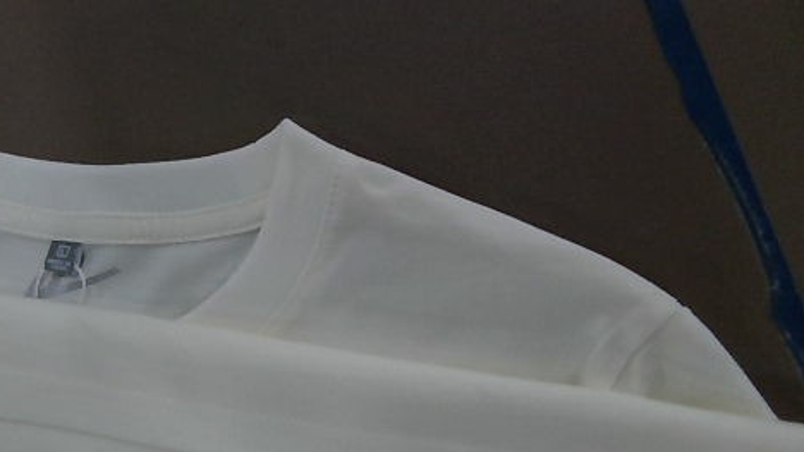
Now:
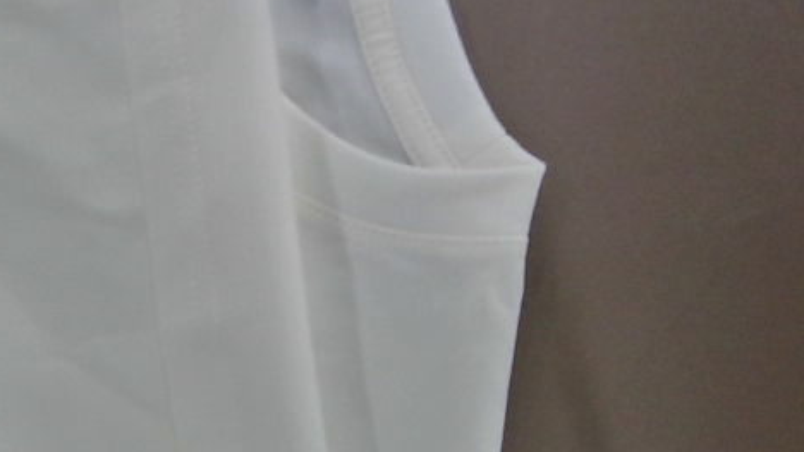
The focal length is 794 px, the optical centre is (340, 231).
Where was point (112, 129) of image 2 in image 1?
out of view
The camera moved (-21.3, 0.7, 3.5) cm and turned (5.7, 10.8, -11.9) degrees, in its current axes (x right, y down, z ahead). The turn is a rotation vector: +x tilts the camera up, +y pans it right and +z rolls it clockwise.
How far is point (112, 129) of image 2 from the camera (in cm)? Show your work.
In image 1: out of view, so can't triangulate
Estimated depth: about 23.5 cm
